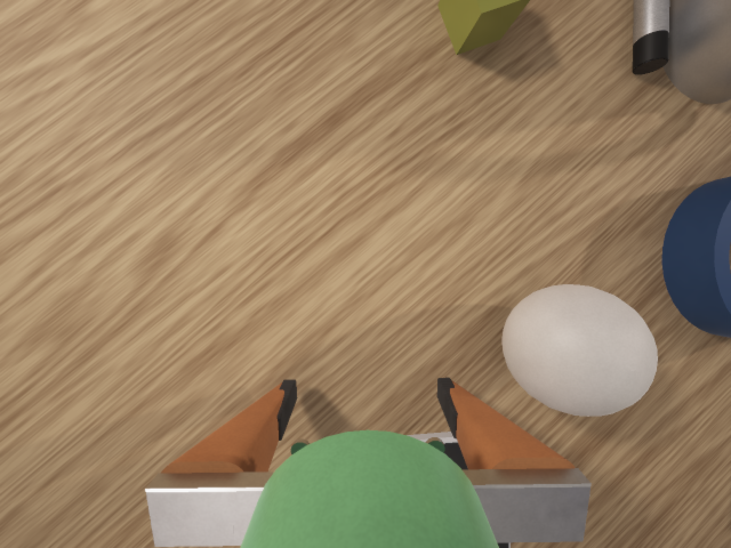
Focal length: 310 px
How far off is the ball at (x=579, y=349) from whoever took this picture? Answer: Around 114 millimeters.
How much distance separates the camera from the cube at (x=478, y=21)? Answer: Around 138 millimeters.
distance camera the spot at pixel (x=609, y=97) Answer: Around 171 millimeters.
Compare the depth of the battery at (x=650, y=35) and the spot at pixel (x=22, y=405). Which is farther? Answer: The battery at (x=650, y=35).
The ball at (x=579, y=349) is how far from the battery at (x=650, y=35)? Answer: Around 172 millimeters.
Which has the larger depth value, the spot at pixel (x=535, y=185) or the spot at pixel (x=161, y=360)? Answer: The spot at pixel (x=535, y=185).
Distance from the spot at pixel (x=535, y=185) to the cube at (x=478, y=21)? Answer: Around 82 millimeters.
